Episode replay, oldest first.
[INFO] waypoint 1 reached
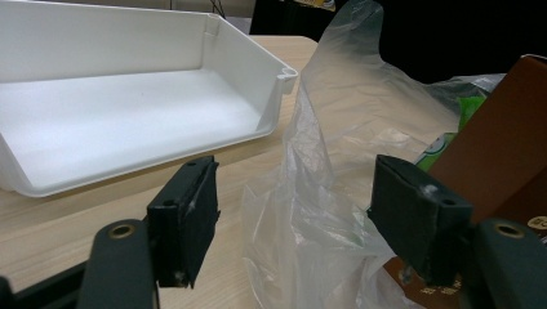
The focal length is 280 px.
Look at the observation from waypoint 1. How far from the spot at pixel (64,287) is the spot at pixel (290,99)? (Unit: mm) 405
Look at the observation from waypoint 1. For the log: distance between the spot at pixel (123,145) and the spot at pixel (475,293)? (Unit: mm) 287
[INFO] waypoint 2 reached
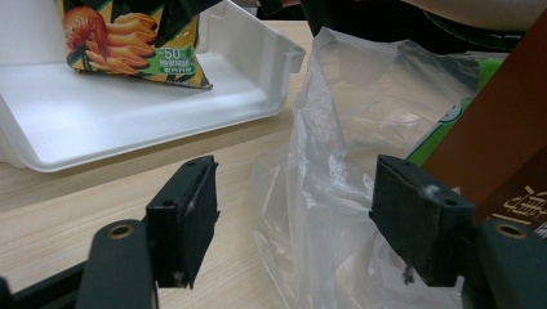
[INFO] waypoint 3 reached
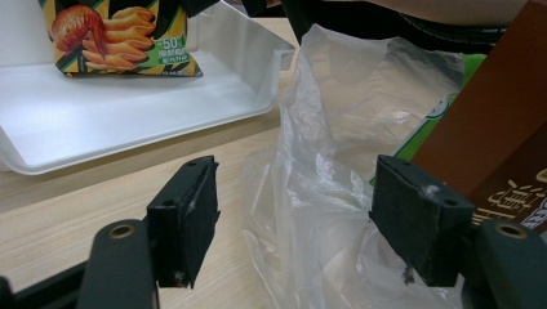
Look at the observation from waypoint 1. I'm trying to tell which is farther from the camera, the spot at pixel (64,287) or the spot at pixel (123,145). spot at pixel (123,145)
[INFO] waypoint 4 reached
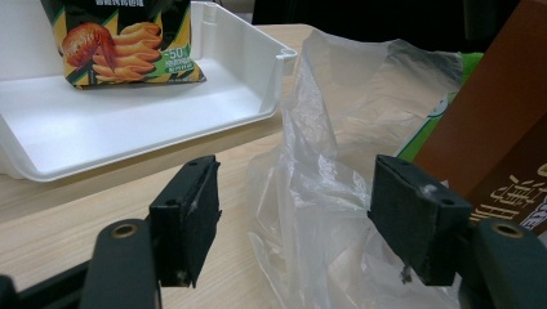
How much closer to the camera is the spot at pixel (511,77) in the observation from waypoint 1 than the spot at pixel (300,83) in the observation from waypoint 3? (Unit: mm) 45
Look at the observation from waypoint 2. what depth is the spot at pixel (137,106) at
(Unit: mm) 296
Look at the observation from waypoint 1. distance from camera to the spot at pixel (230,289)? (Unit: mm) 197
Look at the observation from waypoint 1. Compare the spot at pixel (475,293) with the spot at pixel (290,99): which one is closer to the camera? spot at pixel (475,293)
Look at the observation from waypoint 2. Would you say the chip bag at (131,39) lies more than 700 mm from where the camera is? no
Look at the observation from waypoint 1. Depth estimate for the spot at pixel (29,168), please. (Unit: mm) 226
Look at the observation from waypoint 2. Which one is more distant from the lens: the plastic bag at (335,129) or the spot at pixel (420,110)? spot at pixel (420,110)
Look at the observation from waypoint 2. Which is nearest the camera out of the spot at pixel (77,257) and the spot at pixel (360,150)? spot at pixel (77,257)
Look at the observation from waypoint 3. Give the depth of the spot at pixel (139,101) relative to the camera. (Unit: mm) 304
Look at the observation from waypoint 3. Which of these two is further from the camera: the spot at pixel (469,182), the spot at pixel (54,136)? spot at pixel (54,136)
